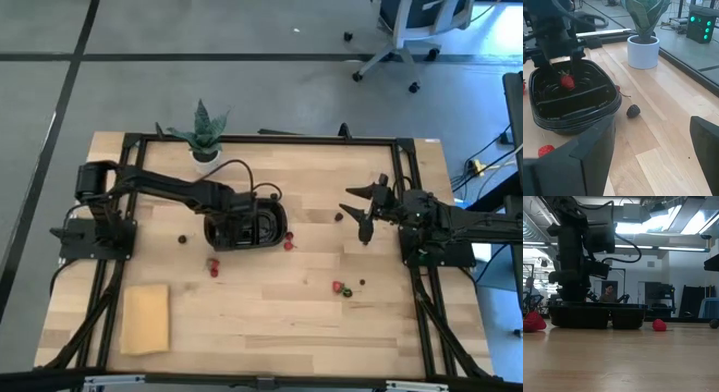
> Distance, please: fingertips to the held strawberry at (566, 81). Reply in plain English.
Looks like 32.9 centimeters.
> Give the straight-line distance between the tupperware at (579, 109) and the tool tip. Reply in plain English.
Something like 28.2 centimeters.
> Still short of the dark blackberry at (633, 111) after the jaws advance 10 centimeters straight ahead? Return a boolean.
true
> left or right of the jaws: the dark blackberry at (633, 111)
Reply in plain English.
Left, as far as I can tell.
